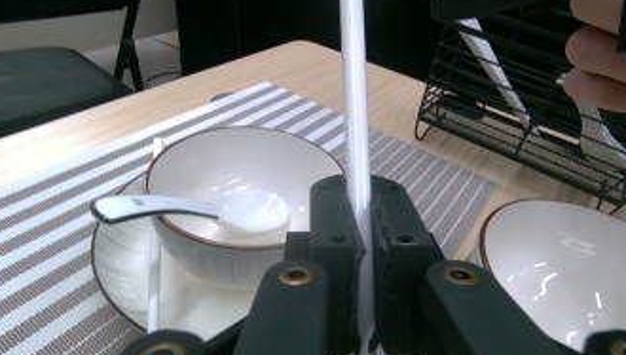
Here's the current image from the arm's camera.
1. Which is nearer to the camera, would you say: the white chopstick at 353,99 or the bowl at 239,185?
the white chopstick
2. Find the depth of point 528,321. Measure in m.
0.059m
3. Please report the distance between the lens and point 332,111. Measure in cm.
48.3cm
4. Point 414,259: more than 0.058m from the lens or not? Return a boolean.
true
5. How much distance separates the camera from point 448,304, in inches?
2.5in
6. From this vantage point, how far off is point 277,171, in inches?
11.3in
